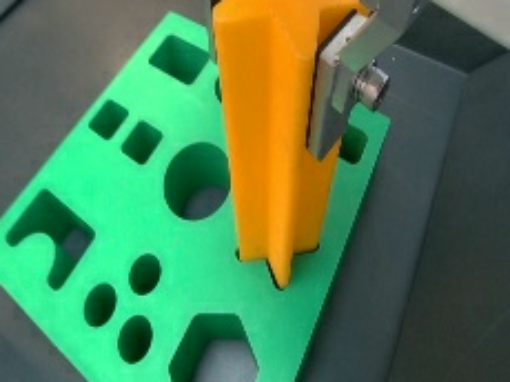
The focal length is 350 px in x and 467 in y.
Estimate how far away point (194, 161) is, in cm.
29.4
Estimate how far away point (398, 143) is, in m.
0.33
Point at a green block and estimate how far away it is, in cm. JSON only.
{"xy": [100, 249], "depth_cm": 24.7}
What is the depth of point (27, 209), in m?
0.27
